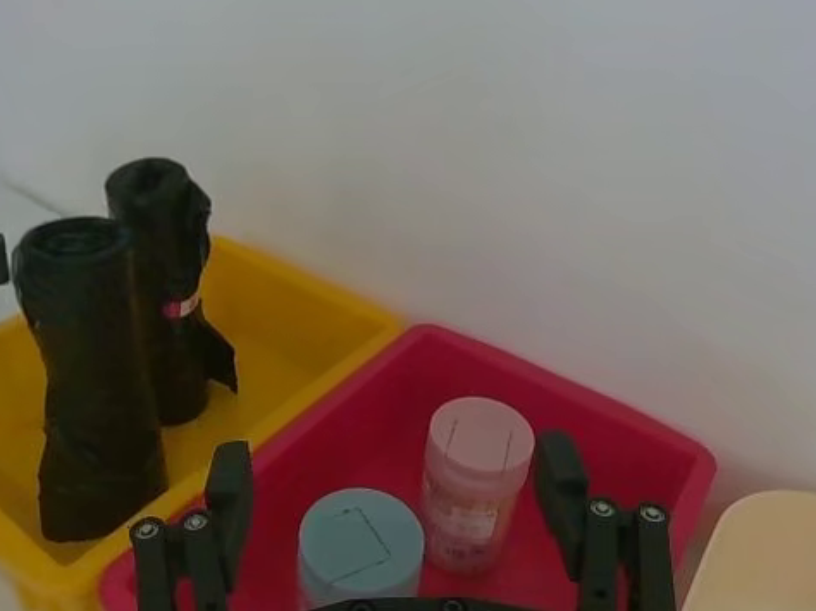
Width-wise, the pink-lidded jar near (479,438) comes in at 44 millimeters.
